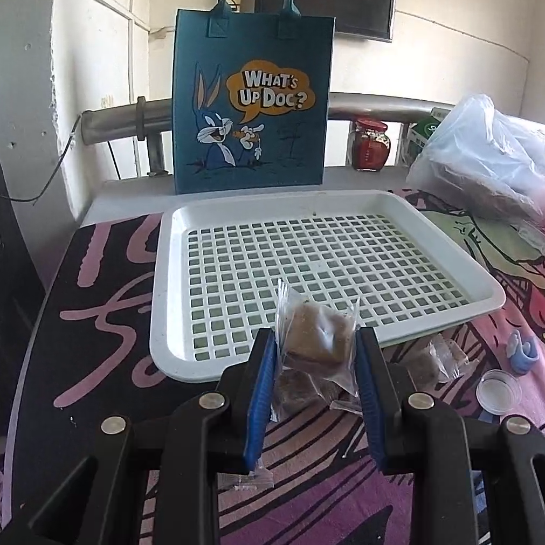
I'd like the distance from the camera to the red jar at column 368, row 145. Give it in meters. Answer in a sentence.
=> The red jar at column 368, row 145 sits 0.616 meters from the camera.
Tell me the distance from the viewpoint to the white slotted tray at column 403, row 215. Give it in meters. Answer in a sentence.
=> The white slotted tray at column 403, row 215 appears at a camera distance of 0.429 meters.
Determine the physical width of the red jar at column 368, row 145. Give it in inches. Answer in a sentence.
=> To fit around the red jar at column 368, row 145, the fingers should spread 3.1 inches.
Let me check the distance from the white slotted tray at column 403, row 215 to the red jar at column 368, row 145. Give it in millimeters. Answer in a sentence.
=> A straight line from the white slotted tray at column 403, row 215 to the red jar at column 368, row 145 would be 247 millimeters long.
